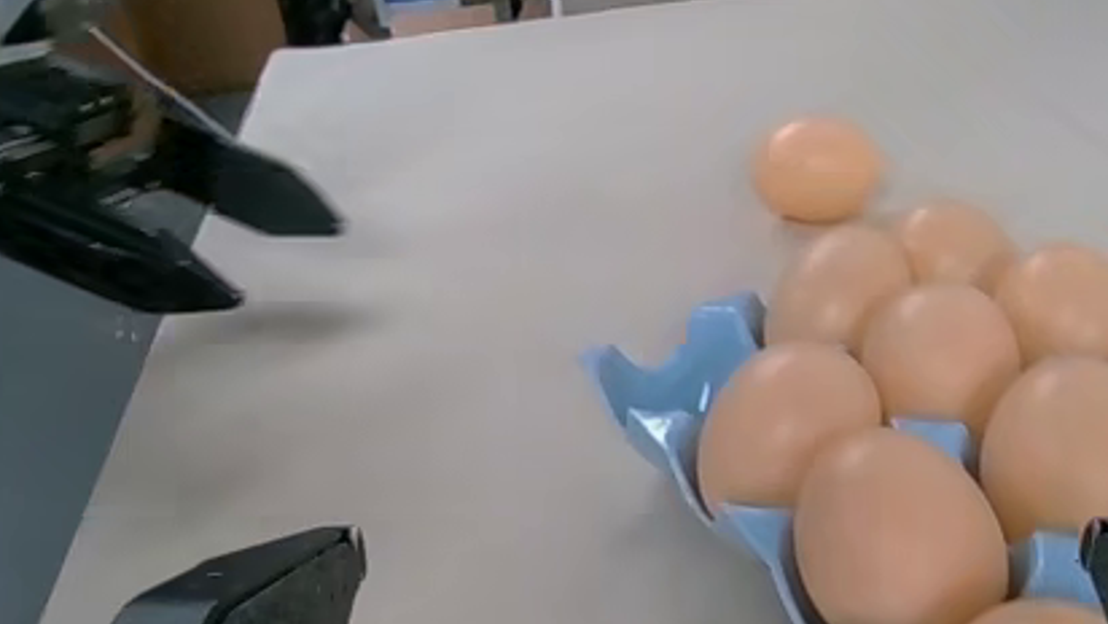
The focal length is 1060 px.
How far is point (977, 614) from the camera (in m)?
0.207
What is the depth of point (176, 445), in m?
0.327
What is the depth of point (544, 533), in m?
0.288
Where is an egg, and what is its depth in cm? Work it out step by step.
Position in the image: (896, 539)
Endpoints: (798, 517), (1006, 559)
Apparent span = sqrt((1006 - 798)**2 + (559 - 517)**2) = 212 px
Real span ~ 4.2 cm
Distance from the camera = focal length * real span / apparent span = 1060 * 4.2 / 212 = 21.0 cm
